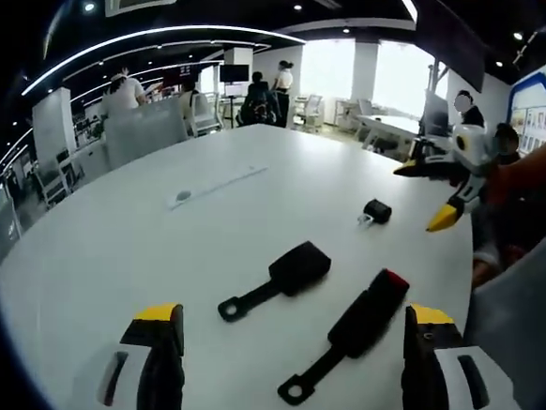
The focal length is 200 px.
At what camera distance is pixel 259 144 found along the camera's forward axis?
0.80m

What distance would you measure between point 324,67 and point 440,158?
5.60 meters

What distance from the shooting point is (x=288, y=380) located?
0.14 metres

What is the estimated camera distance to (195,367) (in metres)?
0.15

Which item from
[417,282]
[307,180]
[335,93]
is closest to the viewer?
[417,282]

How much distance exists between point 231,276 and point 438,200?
0.57 m

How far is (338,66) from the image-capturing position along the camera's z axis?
4047 mm

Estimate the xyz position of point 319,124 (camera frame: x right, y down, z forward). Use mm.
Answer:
(1203, -2170, 4902)

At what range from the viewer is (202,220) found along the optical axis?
0.38 metres

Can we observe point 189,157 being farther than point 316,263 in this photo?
Yes

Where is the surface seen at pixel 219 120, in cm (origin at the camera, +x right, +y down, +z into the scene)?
(-82.1, -127.5, 274.9)

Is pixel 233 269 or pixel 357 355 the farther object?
pixel 233 269

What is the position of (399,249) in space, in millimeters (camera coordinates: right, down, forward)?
(221, 77, 294)

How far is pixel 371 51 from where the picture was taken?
10.576 feet

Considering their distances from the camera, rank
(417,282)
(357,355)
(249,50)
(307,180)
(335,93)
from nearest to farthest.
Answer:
(357,355), (417,282), (307,180), (335,93), (249,50)

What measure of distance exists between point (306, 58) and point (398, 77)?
272.5 centimetres

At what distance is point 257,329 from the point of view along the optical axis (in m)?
0.20

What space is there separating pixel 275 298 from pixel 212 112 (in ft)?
9.82

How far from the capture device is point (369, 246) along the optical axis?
0.31 metres

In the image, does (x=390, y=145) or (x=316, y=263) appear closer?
(x=316, y=263)

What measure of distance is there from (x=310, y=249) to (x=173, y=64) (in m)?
7.88

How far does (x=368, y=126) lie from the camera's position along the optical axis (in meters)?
1.99

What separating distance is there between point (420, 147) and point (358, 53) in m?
4.60
